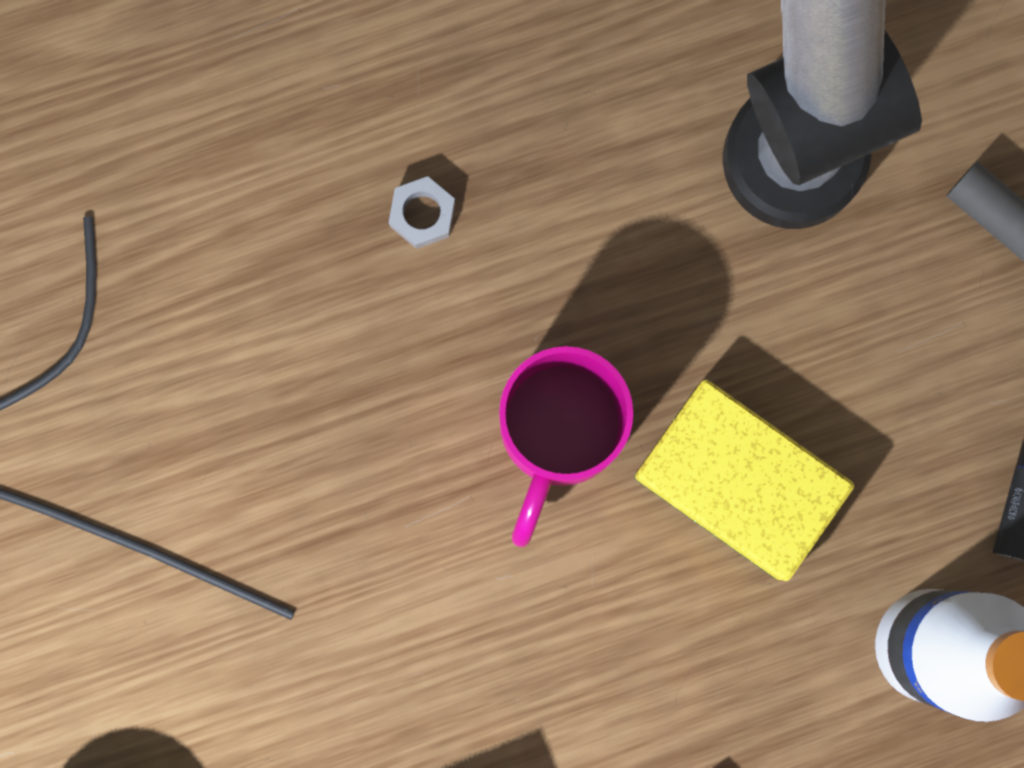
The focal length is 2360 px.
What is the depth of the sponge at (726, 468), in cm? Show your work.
Real size ≈ 9.6 cm
Edges: (668, 427), (820, 535)
Apparent size = √((820 - 668)² + (535 - 427)²) = 186 px
Distance = focal length × real size / apparent size = 2360 × 9.6 / 186 = 121.8 cm
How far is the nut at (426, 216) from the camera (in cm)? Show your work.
Real size ≈ 3.8 cm
Edges: (395, 190), (449, 235)
Apparent size = √((449 - 395)² + (235 - 190)²) = 70 px
Distance = focal length × real size / apparent size = 2360 × 3.8 / 70 = 128.1 cm
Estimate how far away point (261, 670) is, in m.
1.244
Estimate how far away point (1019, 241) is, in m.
1.238
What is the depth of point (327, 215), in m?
1.262
